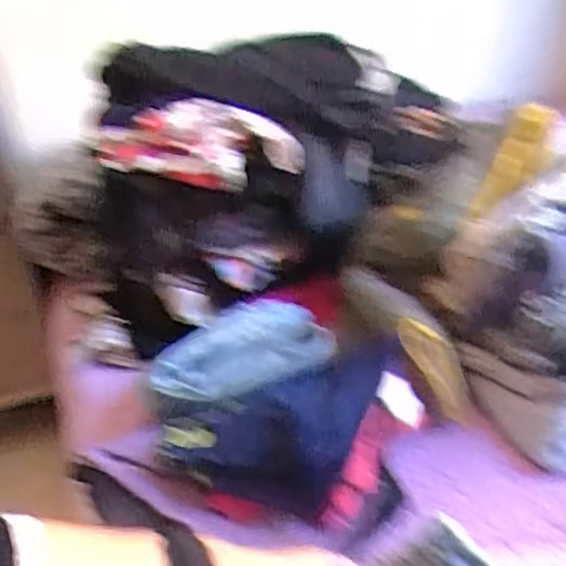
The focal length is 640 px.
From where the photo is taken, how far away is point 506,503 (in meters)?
0.591

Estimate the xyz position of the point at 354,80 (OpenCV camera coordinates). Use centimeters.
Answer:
(9.4, -26.6, 83.7)

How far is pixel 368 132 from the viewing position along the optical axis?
965 mm

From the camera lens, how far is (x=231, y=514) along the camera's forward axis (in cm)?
55.7

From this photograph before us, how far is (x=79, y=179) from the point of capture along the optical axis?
3.394 ft

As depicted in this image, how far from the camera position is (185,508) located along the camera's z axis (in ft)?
1.858

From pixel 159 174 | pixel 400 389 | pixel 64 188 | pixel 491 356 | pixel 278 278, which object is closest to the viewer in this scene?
pixel 400 389

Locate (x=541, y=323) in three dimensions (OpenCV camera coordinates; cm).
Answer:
(26.7, 4.2, 65.8)

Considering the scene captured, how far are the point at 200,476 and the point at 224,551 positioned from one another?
15.5cm

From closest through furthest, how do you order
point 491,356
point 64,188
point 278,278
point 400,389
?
point 400,389 < point 491,356 < point 278,278 < point 64,188

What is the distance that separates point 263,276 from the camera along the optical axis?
2.793 feet

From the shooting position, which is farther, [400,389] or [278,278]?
[278,278]

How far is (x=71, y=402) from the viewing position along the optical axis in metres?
1.164

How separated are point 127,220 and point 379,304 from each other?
0.373 metres

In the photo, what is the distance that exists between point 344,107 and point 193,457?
516 millimetres

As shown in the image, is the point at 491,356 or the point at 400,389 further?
the point at 491,356

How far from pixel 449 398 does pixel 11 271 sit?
2.560 feet

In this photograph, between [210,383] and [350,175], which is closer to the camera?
[210,383]

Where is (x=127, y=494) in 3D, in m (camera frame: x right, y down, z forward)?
(-0.143, 0.194, 0.590)

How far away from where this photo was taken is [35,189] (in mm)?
1012

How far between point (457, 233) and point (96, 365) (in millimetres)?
496

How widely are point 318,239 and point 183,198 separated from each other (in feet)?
0.604

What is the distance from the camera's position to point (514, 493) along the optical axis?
0.598m
